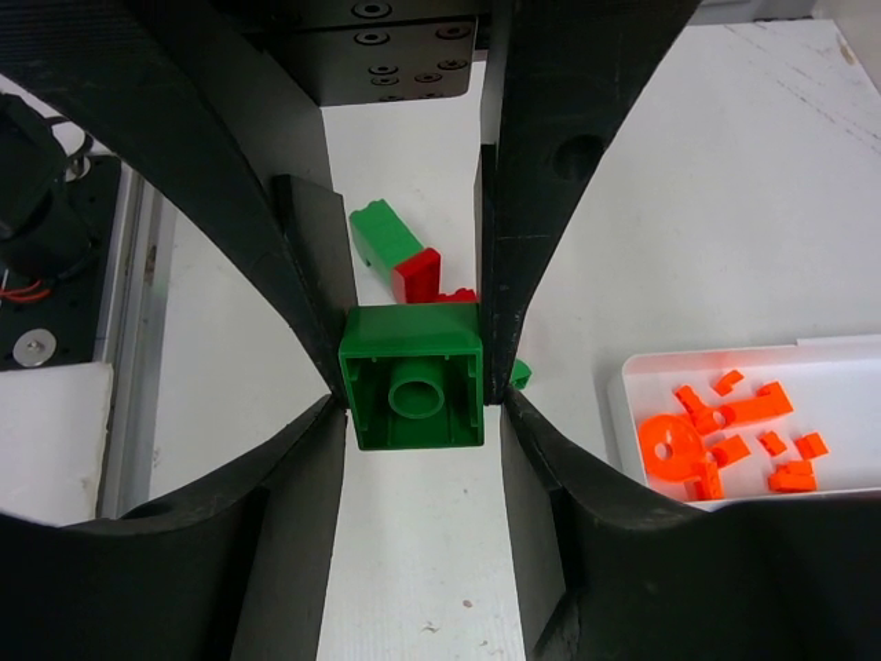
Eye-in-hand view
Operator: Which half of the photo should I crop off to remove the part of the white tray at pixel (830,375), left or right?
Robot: Right.
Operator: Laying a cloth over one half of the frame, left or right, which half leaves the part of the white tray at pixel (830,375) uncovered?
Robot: Left.
